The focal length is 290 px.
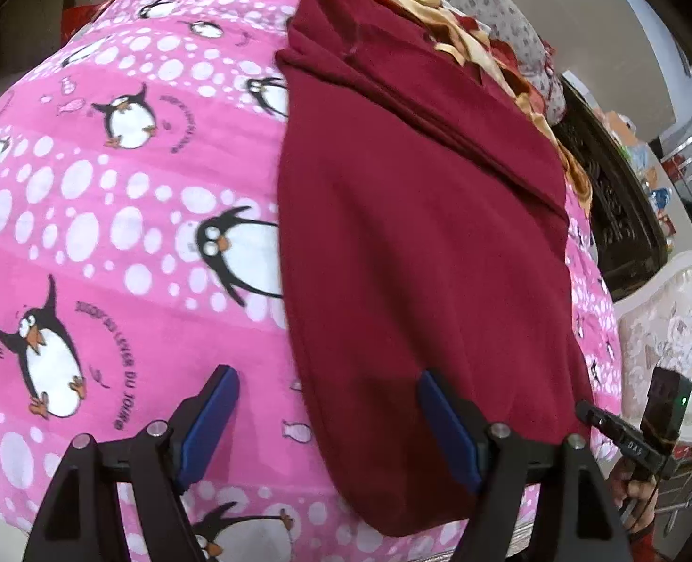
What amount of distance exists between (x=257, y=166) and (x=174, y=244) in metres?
0.069

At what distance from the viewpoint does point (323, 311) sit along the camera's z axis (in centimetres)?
13.7

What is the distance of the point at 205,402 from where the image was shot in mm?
80

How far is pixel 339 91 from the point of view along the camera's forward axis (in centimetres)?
19.2

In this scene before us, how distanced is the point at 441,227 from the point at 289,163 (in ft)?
0.350

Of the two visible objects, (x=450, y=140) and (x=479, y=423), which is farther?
(x=450, y=140)

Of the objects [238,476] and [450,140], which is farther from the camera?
[450,140]

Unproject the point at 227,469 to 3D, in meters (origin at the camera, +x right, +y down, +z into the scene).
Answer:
(-0.049, 0.080, 0.095)

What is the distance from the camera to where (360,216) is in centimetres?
15.4

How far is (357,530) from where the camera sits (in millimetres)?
110

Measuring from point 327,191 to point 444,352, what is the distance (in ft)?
0.349

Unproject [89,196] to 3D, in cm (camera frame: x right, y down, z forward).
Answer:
(-12.6, -4.5, 9.6)

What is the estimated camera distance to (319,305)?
0.137 meters

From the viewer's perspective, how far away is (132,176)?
4.39 inches

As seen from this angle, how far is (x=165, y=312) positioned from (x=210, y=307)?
21 millimetres

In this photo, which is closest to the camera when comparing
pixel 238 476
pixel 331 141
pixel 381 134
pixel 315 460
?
pixel 238 476

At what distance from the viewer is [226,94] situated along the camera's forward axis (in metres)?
0.158

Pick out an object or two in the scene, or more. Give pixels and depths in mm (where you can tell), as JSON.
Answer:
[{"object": "white patterned chair", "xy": [669, 325]}, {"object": "pink penguin blanket", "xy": [104, 207], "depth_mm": 100}, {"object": "dark carved cabinet", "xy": [622, 207]}, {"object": "maroon garment", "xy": [410, 255], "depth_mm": 148}]
